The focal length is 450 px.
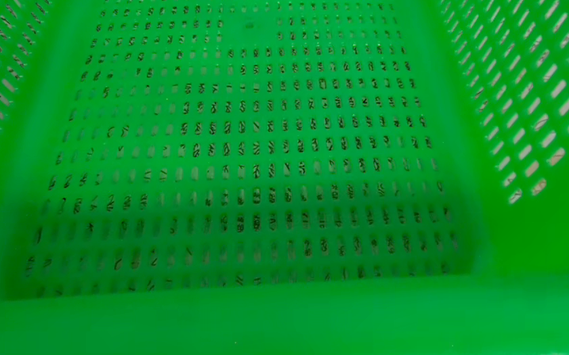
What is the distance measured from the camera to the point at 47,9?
23.9 centimetres

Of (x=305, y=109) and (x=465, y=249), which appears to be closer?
(x=465, y=249)

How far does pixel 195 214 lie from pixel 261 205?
0.090 feet

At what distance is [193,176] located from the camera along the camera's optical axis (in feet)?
0.661

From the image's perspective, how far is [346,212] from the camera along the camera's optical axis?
0.619 ft

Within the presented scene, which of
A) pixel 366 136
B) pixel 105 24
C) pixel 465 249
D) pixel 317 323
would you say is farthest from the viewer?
pixel 105 24

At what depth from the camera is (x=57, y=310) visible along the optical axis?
7.9 cm

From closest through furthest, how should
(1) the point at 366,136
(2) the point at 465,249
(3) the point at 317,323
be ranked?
(3) the point at 317,323, (2) the point at 465,249, (1) the point at 366,136

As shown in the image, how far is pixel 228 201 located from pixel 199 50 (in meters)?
0.089

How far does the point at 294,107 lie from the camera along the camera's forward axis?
21.9cm

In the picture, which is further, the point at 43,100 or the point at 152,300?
the point at 43,100

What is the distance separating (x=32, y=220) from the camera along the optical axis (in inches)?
7.61

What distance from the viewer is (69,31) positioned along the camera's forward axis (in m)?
0.247

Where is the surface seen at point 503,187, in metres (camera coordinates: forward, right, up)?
(0.178, 0.089, -0.004)

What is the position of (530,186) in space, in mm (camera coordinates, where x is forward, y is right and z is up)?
(164, 92, -3)

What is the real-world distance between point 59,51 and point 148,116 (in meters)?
0.064

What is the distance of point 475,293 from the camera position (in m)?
0.077

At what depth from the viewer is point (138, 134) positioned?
214mm

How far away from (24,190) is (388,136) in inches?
6.23

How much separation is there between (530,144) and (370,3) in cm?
13.3

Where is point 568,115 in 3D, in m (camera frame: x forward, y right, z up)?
(0.145, 0.096, 0.020)

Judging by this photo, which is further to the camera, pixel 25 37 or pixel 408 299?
pixel 25 37

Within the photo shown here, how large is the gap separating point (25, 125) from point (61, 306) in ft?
0.524
